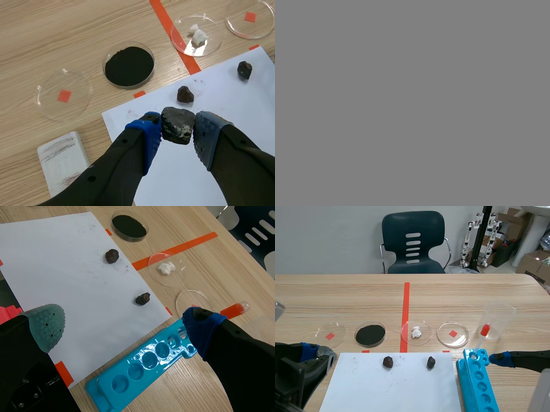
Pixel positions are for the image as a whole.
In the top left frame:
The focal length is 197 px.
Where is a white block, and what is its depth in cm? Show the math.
Pixel: (64, 160)
Endpoints: (43, 171), (85, 155)
Apparent span = sqrt((85 - 43)**2 + (171 - 155)**2) = 45 px
Physical span ~ 6.3 cm
Distance from the camera = focal length * physical span / apparent span = 197 * 6.3 / 45 = 27.6 cm
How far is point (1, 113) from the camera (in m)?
0.318
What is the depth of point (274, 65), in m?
0.328
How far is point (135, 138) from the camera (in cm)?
10.7
